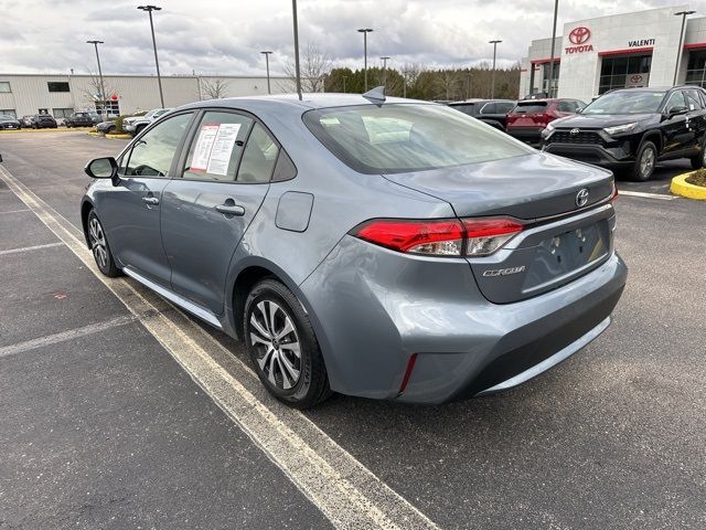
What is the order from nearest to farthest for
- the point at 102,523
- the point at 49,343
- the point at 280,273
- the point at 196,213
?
the point at 102,523 < the point at 280,273 < the point at 196,213 < the point at 49,343

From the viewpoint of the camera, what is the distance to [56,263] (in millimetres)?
5859

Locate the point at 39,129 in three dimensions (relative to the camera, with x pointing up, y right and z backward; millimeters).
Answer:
(13410, -31145, -54250)

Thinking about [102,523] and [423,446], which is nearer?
[102,523]

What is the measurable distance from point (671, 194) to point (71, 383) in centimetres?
876

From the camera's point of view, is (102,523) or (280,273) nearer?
(102,523)

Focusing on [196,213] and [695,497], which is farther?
[196,213]

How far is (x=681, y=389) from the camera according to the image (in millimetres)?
2982

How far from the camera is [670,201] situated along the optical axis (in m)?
8.07

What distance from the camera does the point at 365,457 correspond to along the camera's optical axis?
98.7 inches

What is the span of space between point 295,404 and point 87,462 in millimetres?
992

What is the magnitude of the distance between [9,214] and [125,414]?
25.2 feet

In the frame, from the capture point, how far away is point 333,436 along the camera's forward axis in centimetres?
267

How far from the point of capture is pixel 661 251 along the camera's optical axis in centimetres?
561

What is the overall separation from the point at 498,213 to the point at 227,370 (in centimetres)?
198

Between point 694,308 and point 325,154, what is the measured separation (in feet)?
10.4

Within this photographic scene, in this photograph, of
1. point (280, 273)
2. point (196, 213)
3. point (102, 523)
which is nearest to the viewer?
point (102, 523)

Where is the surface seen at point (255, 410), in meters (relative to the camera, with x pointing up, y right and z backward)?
(-0.77, -0.52, -2.91)

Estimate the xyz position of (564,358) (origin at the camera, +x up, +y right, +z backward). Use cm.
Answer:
(-43, 98, -254)

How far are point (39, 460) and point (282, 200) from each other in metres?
1.66

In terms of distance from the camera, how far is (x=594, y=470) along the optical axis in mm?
2375

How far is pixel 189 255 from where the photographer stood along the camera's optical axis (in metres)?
3.36

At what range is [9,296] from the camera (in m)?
4.84
